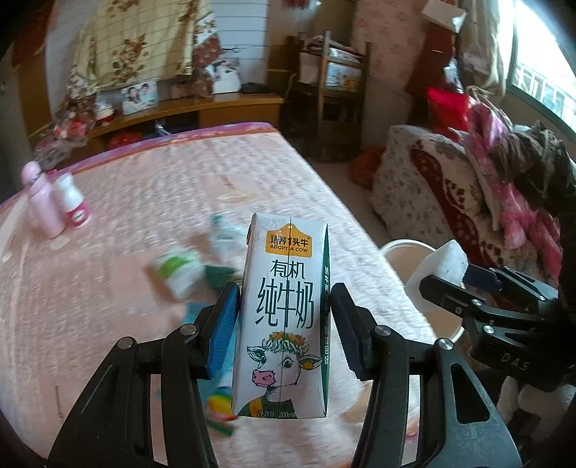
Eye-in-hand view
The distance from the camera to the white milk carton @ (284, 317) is 102 mm.
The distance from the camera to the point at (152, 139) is 583 mm.
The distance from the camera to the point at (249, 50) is 1178 mm.
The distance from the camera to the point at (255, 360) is 90 mm.
